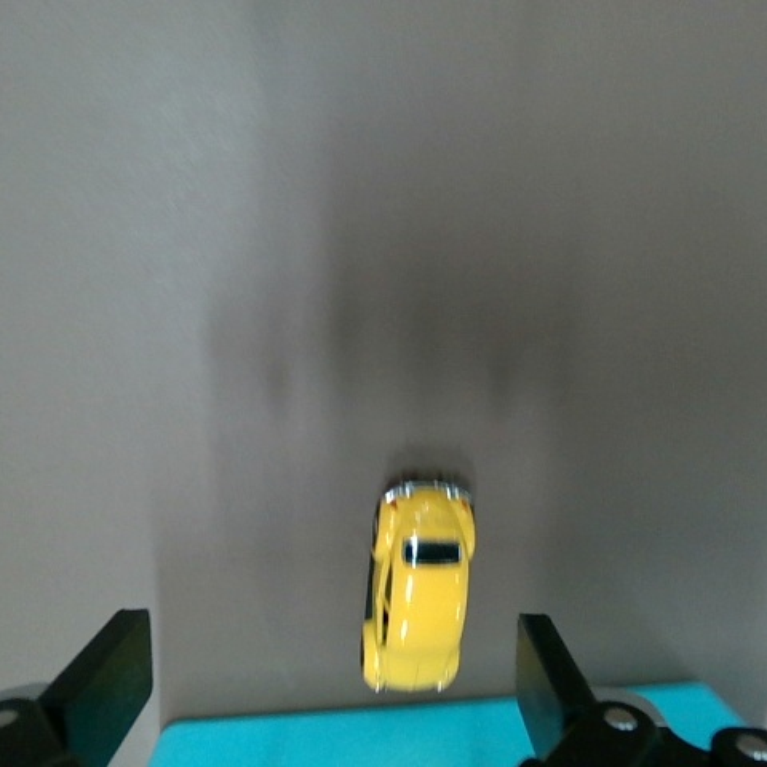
Question: In which lateral direction, left or right, does the yellow beetle car seen at (419, 590) sit relative to the gripper?
Answer: right

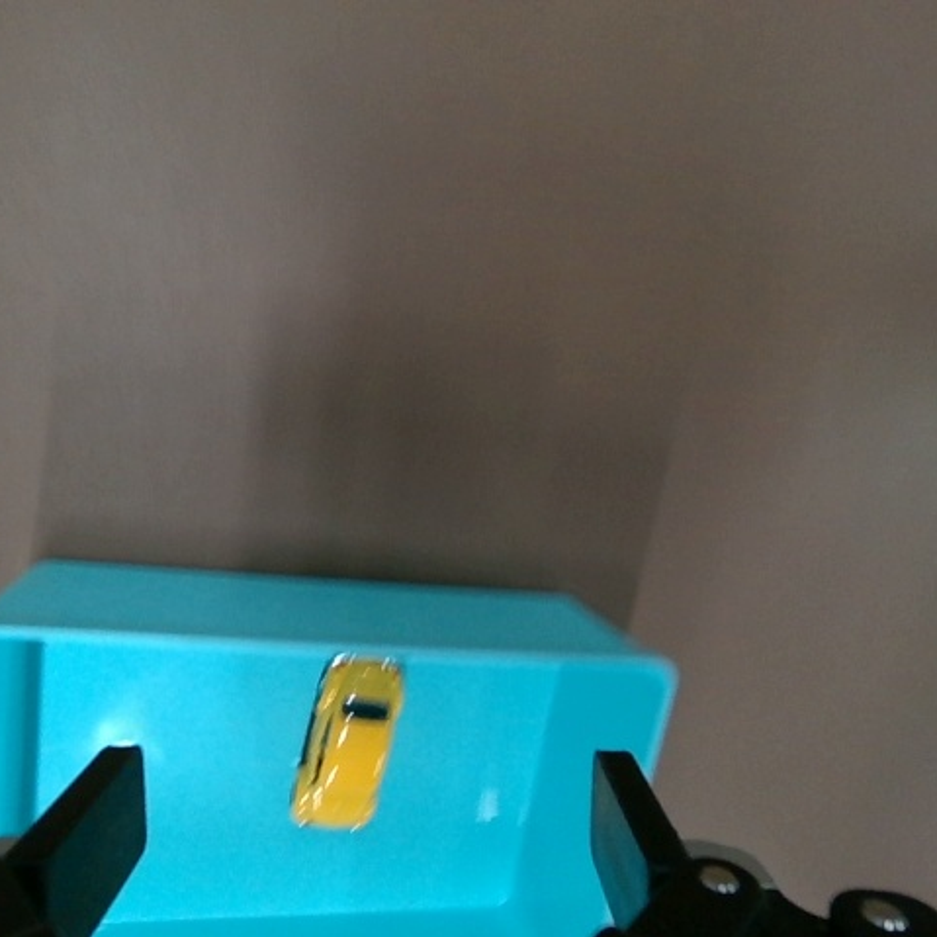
Question: In which lateral direction, left or right, does the bin seen at (81, 685) sit relative to the gripper?
Answer: left

